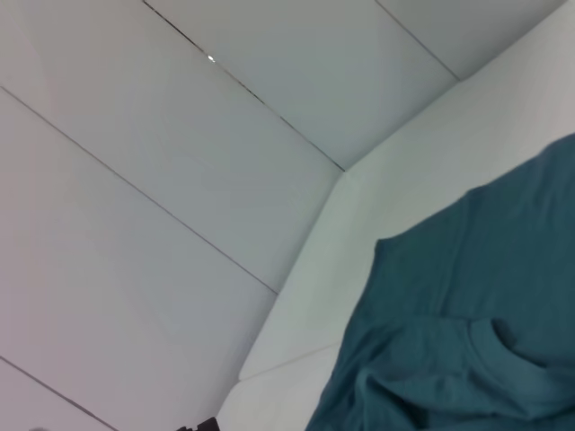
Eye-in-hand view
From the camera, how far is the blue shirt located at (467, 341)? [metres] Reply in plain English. From the viewpoint of this photo, the blue shirt located at (467, 341) is 0.512 m away.
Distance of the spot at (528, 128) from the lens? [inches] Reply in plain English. The distance from the camera to the spot at (528, 128) is 27.0 in.
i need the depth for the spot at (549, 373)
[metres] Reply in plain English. In this image, the depth of the spot at (549, 373) is roughly 0.405 m.
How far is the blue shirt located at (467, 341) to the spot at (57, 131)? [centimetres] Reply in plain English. Measured point to point, the blue shirt located at (467, 341) and the spot at (57, 131) are 81.7 cm apart.
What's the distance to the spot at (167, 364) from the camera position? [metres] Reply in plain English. The spot at (167, 364) lies at roughly 0.992 m from the camera.
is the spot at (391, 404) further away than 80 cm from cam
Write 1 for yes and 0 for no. 0
